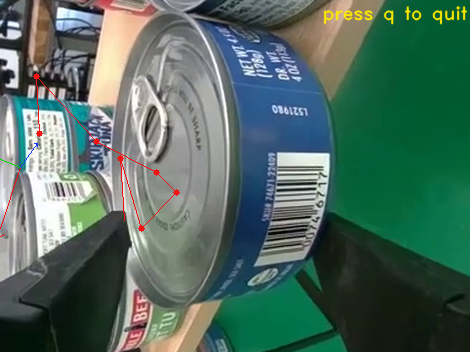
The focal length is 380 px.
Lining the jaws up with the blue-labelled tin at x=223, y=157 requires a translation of 0.1in left and 1.1in up.
